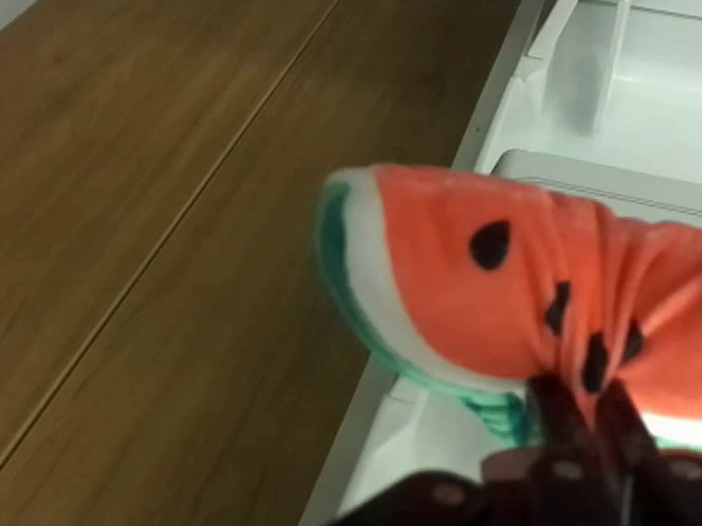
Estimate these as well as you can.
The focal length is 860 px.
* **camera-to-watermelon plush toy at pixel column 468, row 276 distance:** 16.4 cm
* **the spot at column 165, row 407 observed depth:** 67.6 cm
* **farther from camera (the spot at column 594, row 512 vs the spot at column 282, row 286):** the spot at column 282, row 286
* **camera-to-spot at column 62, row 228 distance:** 82.6 cm
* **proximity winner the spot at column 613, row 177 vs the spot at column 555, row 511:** the spot at column 555, row 511
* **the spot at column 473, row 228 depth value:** 16.7 cm
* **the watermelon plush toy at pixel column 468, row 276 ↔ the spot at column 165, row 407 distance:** 55.0 cm
